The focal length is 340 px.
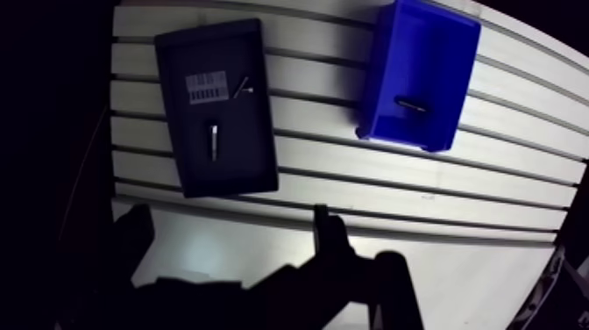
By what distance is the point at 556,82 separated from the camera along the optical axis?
386 mm

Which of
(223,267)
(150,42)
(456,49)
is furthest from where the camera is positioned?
(223,267)

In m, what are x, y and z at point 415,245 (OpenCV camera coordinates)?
(0.189, 0.108, 0.480)

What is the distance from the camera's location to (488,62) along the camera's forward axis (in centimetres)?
38.7

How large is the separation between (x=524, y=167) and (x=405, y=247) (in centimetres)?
23.9

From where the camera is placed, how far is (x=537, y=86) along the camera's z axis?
392mm

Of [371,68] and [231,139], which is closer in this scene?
[371,68]

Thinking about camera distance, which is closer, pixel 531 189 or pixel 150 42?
pixel 150 42

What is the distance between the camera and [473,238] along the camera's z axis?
0.494 meters

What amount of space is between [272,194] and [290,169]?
4.2 cm

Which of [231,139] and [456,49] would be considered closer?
[456,49]

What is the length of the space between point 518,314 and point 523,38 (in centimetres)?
57.5

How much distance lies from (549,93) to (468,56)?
21.9cm

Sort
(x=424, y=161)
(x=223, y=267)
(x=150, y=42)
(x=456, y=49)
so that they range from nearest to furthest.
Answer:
(x=456, y=49)
(x=150, y=42)
(x=424, y=161)
(x=223, y=267)

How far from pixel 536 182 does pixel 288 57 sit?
451 millimetres

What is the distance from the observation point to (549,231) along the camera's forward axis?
1.663 feet

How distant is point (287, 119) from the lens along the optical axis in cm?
41.6

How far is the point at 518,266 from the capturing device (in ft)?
1.678

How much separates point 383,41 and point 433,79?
0.338ft

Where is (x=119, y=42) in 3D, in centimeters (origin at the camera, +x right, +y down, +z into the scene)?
(-22.7, -17.4, 37.9)

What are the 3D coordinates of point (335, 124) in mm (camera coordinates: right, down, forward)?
(56, -63, 419)

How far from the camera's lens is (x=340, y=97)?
404mm

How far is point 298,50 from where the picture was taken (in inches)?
15.03
